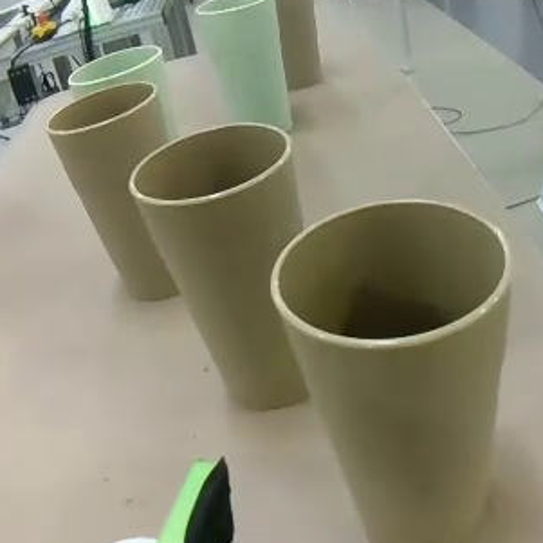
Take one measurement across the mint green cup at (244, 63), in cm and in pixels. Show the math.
Real size ≈ 7.6 cm
Endpoints: (215, 67), (283, 58)
Apparent size = √((283 − 215)² + (67 − 58)²) = 69 px
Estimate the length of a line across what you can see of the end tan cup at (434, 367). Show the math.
Real size ≈ 7.6 cm
Endpoints: (320, 411), (506, 340)
Apparent size = √((506 − 320)² + (411 − 340)²) = 199 px
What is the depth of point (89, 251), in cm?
59.1
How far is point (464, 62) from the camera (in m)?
3.309
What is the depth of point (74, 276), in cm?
55.9
